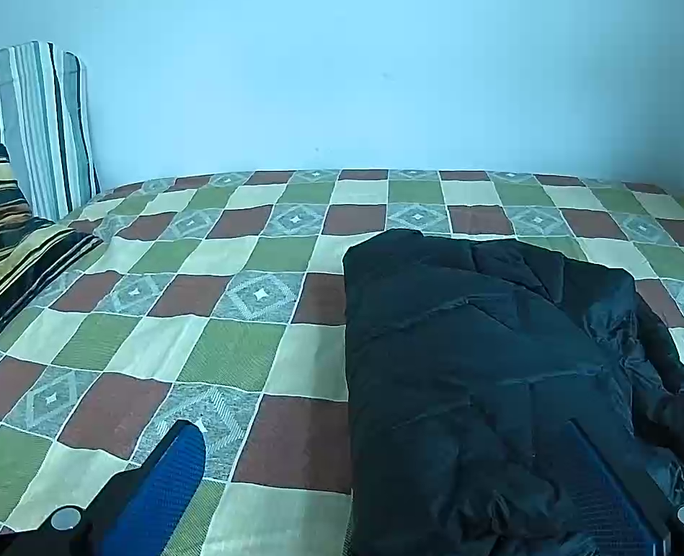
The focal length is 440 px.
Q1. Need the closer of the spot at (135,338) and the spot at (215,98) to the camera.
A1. the spot at (135,338)

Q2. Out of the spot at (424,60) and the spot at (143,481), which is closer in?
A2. the spot at (143,481)

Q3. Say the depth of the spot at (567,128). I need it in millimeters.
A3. about 804 millimetres

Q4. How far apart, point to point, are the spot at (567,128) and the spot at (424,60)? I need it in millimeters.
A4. about 326 millimetres

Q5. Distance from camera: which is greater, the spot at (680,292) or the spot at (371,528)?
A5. the spot at (680,292)

